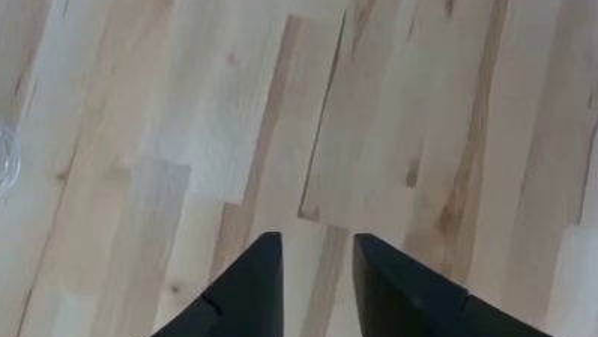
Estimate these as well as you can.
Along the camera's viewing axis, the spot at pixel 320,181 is 15 inches out.
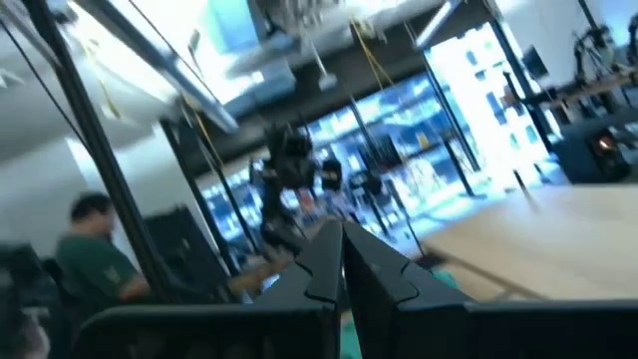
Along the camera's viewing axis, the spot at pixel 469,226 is 18 inches out.
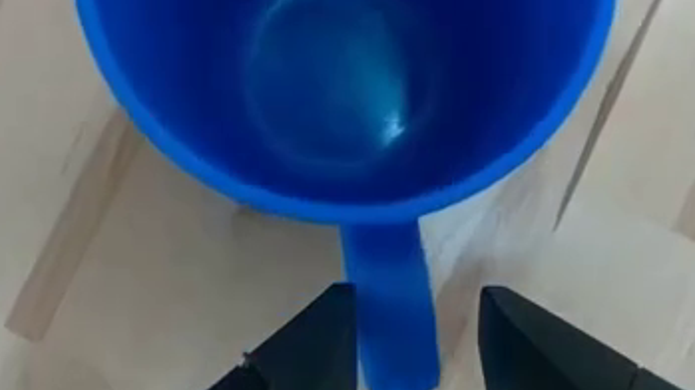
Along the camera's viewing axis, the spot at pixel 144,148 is 7 inches out.
